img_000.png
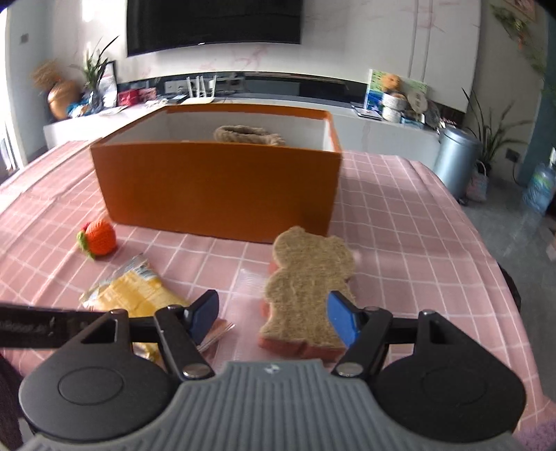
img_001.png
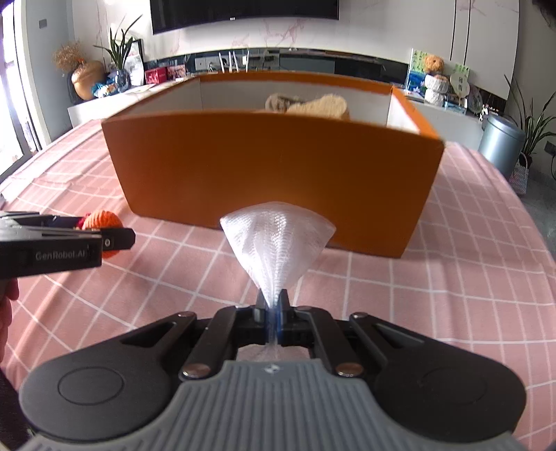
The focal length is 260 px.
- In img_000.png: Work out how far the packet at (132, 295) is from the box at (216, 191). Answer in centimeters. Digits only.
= 13.4
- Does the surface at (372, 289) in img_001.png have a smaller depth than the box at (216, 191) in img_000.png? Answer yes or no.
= Yes.
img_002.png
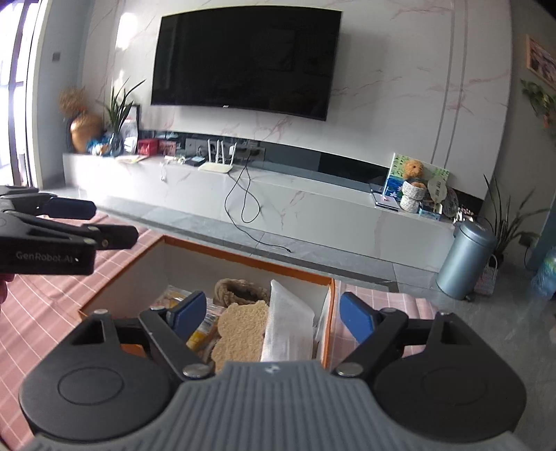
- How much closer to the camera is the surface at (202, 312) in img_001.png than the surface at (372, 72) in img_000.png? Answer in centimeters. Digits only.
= 110.6
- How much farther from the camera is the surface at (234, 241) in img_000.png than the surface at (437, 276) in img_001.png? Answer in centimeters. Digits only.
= 9.9
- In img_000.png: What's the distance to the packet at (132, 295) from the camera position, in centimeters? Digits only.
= 19.9
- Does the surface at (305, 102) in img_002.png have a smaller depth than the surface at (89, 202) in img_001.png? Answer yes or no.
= No.
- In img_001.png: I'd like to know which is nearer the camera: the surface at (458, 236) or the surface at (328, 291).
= surface at (328, 291)
